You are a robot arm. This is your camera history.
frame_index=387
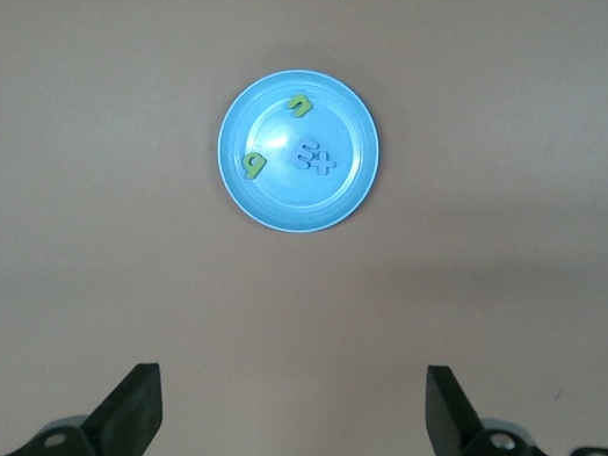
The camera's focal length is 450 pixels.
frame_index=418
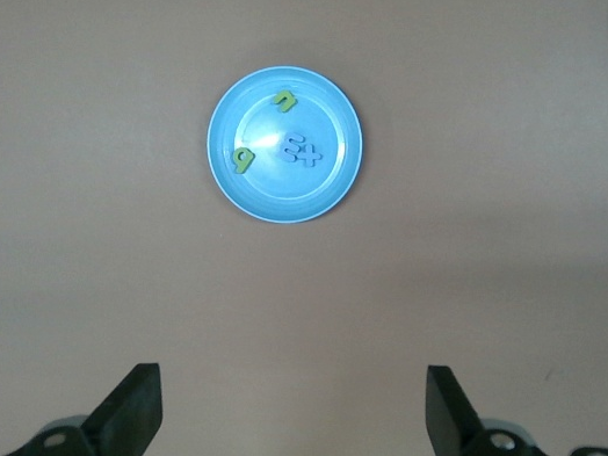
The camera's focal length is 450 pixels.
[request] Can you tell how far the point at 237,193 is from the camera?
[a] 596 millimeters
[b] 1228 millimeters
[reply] a
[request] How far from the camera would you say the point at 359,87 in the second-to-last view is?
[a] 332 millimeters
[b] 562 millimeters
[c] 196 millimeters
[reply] b
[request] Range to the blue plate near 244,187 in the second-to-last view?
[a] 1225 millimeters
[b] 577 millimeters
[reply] b
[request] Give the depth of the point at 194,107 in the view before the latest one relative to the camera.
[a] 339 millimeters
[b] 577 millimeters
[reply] b
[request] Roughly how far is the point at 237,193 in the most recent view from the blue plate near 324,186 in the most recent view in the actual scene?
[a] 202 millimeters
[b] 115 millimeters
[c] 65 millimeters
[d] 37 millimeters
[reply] b
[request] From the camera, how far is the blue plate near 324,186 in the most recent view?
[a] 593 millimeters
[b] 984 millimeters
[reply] a
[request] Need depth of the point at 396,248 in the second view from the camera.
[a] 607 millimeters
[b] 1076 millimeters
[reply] a
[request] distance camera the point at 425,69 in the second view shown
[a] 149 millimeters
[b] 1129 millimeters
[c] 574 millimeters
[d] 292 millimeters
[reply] c
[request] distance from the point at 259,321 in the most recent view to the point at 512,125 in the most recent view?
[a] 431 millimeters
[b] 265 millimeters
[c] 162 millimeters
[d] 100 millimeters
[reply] a
